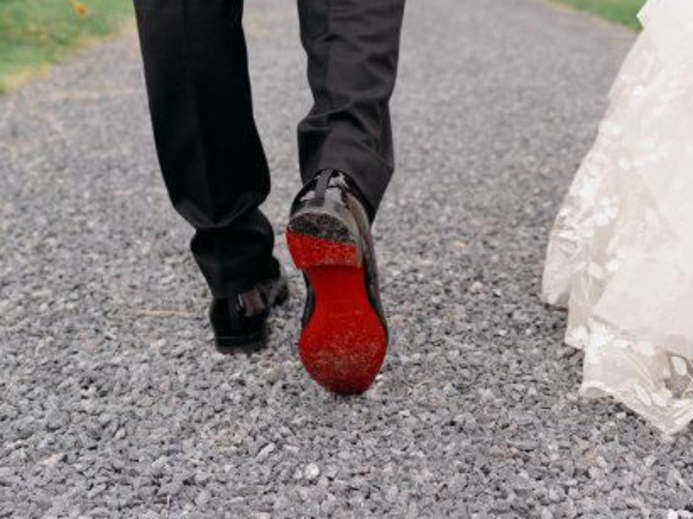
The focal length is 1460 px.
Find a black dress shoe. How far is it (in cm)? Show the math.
Location: (337, 284)
Edges: (325, 169), (350, 393)
Apparent size = √((350 - 325)² + (393 - 169)²) = 225 px
Physical size ≈ 27.0 cm
Depth = focal length · physical size / apparent size = 1460 · 27.0 / 225 = 175.2 cm
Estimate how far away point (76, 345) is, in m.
1.827
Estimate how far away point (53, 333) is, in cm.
183.6
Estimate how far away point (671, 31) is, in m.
1.813
